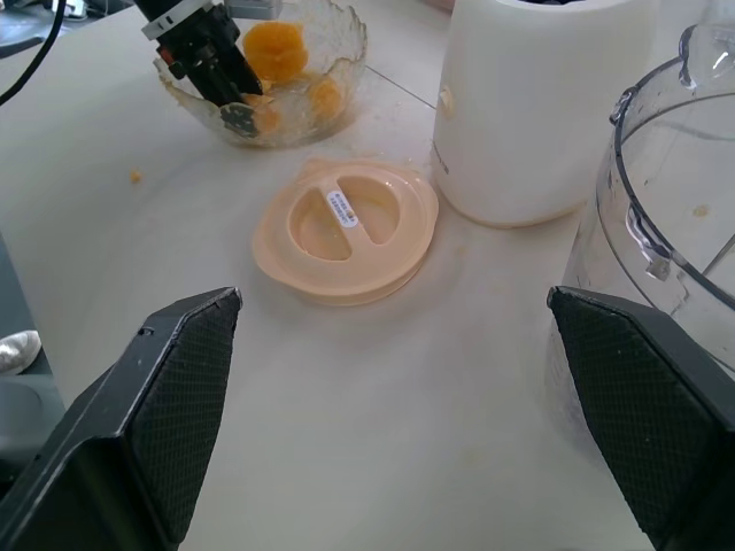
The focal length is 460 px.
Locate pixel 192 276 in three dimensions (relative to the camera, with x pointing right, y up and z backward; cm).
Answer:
(-12.7, -0.1, -33.9)

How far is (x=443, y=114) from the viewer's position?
308 mm

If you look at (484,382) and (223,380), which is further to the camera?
(484,382)

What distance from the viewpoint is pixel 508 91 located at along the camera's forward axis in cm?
25.5

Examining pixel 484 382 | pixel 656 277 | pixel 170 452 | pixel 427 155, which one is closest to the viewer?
pixel 170 452

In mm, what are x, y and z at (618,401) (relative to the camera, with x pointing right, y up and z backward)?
(43, -21, -75)

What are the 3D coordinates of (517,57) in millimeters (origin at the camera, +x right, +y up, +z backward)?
(83, 116, -241)

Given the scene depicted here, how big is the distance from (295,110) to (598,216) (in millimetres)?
294

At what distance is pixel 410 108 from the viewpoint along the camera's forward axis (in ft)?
1.391

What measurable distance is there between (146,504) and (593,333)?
0.254 ft

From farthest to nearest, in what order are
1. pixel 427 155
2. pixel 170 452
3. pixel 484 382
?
pixel 427 155
pixel 484 382
pixel 170 452

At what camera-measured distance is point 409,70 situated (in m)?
0.456

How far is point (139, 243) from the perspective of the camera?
0.367 m

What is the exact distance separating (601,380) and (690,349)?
0.055 ft

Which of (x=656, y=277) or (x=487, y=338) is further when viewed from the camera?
(x=487, y=338)

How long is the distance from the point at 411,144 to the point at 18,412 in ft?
1.336

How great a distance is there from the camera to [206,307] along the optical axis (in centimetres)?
8.1

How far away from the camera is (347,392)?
274mm

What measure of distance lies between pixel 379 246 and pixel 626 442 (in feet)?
0.777

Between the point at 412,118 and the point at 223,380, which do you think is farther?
the point at 412,118

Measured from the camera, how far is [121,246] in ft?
1.212

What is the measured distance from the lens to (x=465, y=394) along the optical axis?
266 mm
